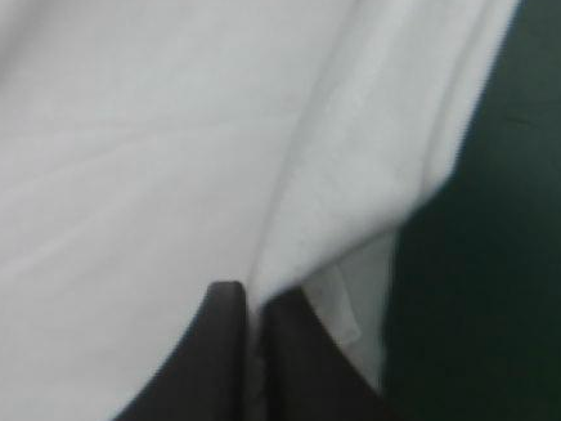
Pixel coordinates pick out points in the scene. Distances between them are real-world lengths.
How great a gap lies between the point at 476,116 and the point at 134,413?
0.17 metres

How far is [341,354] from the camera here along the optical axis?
0.09 metres

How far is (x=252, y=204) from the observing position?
23.2 cm

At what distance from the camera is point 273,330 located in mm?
100

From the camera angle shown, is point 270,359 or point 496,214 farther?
point 496,214

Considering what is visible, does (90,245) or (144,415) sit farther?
(90,245)

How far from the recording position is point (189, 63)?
0.779ft

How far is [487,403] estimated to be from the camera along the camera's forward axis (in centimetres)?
22.3

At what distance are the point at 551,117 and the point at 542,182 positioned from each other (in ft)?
0.07

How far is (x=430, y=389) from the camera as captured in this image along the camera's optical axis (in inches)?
8.93

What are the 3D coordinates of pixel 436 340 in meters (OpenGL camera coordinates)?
(0.053, -0.044, -0.224)

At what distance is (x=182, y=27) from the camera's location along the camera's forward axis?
9.34 inches

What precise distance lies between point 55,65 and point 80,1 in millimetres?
27

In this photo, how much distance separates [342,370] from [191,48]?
0.18 meters

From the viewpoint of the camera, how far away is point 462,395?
0.22 meters

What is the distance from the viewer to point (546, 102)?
0.21 meters

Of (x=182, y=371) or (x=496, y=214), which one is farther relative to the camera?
(x=496, y=214)

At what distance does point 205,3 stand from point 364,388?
185mm

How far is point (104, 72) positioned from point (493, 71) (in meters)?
0.14

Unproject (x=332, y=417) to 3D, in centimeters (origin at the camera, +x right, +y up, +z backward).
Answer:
(0.6, -2.4, -7.6)

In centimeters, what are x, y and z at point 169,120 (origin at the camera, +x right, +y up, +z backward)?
(-4.3, 3.5, -24.0)
